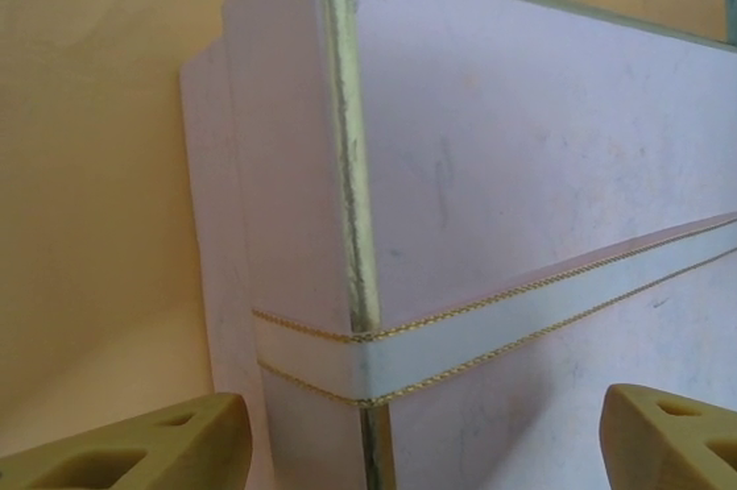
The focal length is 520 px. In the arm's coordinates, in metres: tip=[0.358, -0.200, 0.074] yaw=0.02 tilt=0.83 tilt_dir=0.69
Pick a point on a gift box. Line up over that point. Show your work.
Gift box: at (528, 174)
Going straight down, the gripper lands at: (420, 410)
Error right in the picture ~ 0.010 m
Error up in the picture ~ 0.043 m
Picture right, in the arm's axes = (cos(yaw), sin(yaw)) = (cos(0.02), sin(0.02)) = (1.000, 0.020)
Picture up, in the arm's axes = (-sin(yaw), cos(yaw)) = (-0.020, 1.000)
Move = error right * picture right + error up * picture up = 0.010 * (1.000, 0.020) + 0.043 * (-0.020, 1.000) = (0.009, 0.043) m
New position = tip + move = (0.358, -0.200) + (0.009, 0.043) = (0.367, -0.157) m
Distance to move = sqrt(0.009**2 + 0.043**2) = 0.044 m
Lined up before the move (within 0.02 m)? 0.044 >= 0.02, so no
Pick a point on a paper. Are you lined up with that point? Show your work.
Paper: at (94, 174)
Going straight down, the gripper lands at: (420, 410)
Error right in the picture ~ -0.044 m
Error up in the picture ~ 0.045 m
Picture right, in the arm's axes = (cos(yaw), sin(yaw)) = (cos(0.02), sin(0.02)) = (1.000, 0.020)
Picture up, in the arm's axes = (-sin(yaw), cos(yaw)) = (-0.020, 1.000)
Move = error right * picture right + error up * picture up = -0.044 * (1.000, 0.020) + 0.045 * (-0.020, 1.000) = (-0.045, 0.044) m
New position = tip + move = (0.358, -0.200) + (-0.045, 0.044) = (0.313, -0.156) m
Distance to move = sqrt((-0.045)**2 + 0.044**2) = 0.063 m
Lined up (within 0.02 m)? 0.063 >= 0.02, so no
